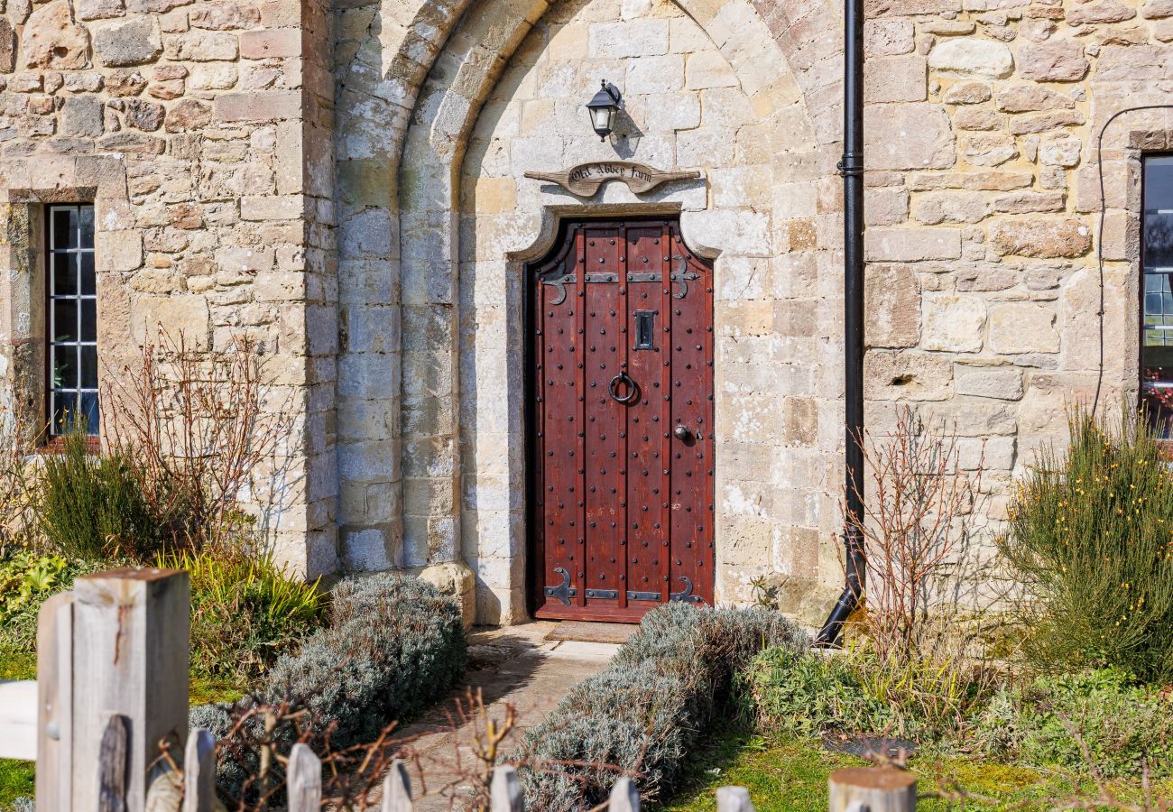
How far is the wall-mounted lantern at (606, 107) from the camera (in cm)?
607.0
